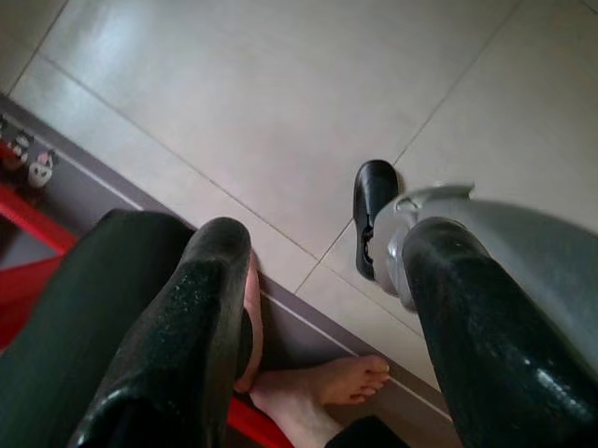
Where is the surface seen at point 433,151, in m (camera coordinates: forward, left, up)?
(0.618, -0.214, 0.117)

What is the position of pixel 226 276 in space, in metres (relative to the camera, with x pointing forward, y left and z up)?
(0.072, 0.014, -0.010)

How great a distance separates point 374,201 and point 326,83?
20.5 centimetres

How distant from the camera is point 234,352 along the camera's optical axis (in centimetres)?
7.9

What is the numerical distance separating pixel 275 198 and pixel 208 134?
15.4 centimetres

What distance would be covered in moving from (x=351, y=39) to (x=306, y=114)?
13.6 cm

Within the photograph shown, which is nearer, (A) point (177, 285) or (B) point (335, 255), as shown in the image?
(A) point (177, 285)

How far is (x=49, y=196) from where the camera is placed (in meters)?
0.664

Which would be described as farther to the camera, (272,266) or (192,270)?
(272,266)

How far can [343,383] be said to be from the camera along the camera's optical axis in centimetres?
63.1

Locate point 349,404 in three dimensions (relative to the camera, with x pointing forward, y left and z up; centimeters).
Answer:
(69.7, -8.8, -33.6)

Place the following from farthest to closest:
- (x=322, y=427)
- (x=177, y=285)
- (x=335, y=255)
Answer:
(x=335, y=255) → (x=322, y=427) → (x=177, y=285)

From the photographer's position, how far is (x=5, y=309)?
40.6cm

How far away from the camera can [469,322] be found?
0.213ft

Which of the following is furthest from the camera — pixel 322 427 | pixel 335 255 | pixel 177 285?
pixel 335 255

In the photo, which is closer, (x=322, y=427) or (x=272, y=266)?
(x=322, y=427)

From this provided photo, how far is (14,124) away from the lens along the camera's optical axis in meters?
0.644

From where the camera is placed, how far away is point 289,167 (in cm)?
63.7

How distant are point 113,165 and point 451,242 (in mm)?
682

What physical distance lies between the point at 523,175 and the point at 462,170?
0.099 metres

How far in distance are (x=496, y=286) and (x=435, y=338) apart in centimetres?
2.1

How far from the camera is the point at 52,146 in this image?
2.133 ft

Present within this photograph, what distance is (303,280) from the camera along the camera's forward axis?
0.665 m
